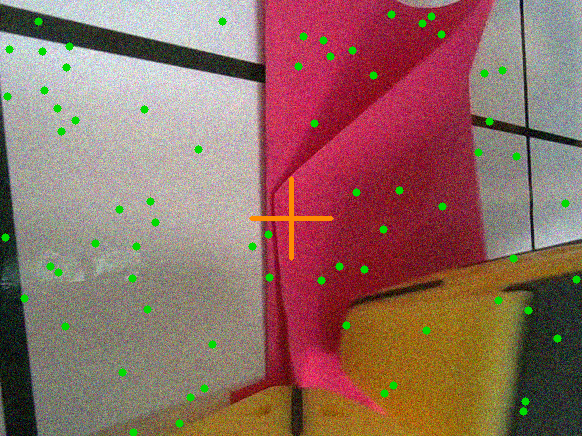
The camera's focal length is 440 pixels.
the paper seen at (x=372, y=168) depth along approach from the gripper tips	4.6 cm.
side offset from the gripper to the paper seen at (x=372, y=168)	Right: 2.0 cm.
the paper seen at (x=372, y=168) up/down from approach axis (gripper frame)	Up: 3.9 cm.
